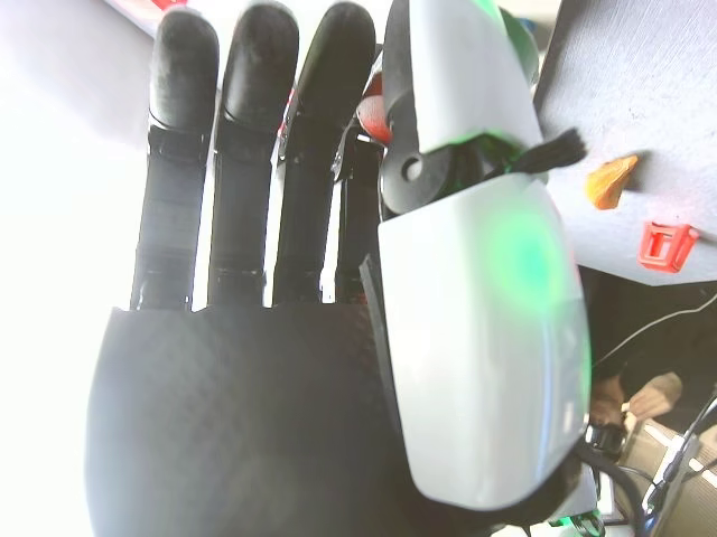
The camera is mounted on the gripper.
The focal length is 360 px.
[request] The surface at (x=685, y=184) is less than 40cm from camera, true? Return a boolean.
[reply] True
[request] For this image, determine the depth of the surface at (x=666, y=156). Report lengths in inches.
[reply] 8.3in
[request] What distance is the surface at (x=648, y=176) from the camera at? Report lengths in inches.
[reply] 9.6in
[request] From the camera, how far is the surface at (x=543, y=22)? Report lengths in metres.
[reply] 0.127m
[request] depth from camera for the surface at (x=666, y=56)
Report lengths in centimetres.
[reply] 13.8cm
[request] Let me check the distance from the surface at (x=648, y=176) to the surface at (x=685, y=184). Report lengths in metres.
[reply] 0.024m
